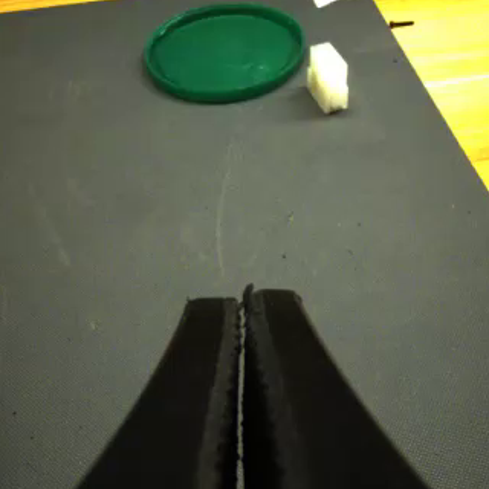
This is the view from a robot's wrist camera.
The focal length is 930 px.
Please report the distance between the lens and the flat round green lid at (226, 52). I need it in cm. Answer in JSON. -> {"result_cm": 42.8}
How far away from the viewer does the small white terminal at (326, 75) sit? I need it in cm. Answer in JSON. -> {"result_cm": 38.0}
